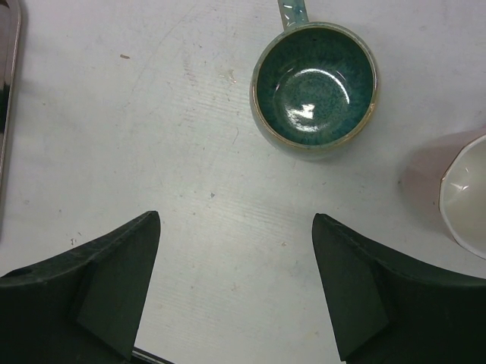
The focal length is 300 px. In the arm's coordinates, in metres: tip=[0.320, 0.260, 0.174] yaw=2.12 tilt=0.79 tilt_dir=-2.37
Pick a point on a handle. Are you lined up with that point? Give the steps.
Handle: pixel (292, 10)
Spot straight below the gripper: (274, 183)
Gap right in the picture ≈ 0.020 m
Gap up in the picture ≈ 0.140 m
Picture right, in the arm's axes = (cos(yaw), sin(yaw)) = (cos(2.12), sin(2.12)) = (-0.522, 0.853)
Picture up, in the arm's axes = (-sin(yaw), cos(yaw)) = (-0.853, -0.522)
Move = gap right × picture right + gap up × picture up = 0.020 × (-0.522, 0.853) + 0.140 × (-0.853, -0.522) = (-0.130, -0.056) m
Target = tip + move = (0.320, 0.260) + (-0.130, -0.056) = (0.190, 0.204) m
Distance to move = √((-0.130)² + (-0.056)²) = 0.142 m
Lined up (within 0.02 m)? 0.142 ≥ 0.02, so no
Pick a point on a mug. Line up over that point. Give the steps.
Mug: pixel (314, 86)
Spot straight below the gripper: (274, 183)
Gap right in the picture ≈ 0.038 m
Gap up in the picture ≈ 0.095 m
Picture right, in the arm's axes = (cos(yaw), sin(yaw)) = (cos(2.12), sin(2.12)) = (-0.522, 0.853)
Picture up, in the arm's axes = (-sin(yaw), cos(yaw)) = (-0.853, -0.522)
Move = gap right × picture right + gap up × picture up = 0.038 × (-0.522, 0.853) + 0.095 × (-0.853, -0.522) = (-0.101, -0.017) m
Target = tip + move = (0.320, 0.260) + (-0.101, -0.017) = (0.219, 0.243) m
Distance to move = √((-0.101)² + (-0.017)²) = 0.102 m
Lined up before moving (within 0.02 m)? 0.102 ≥ 0.02, so no
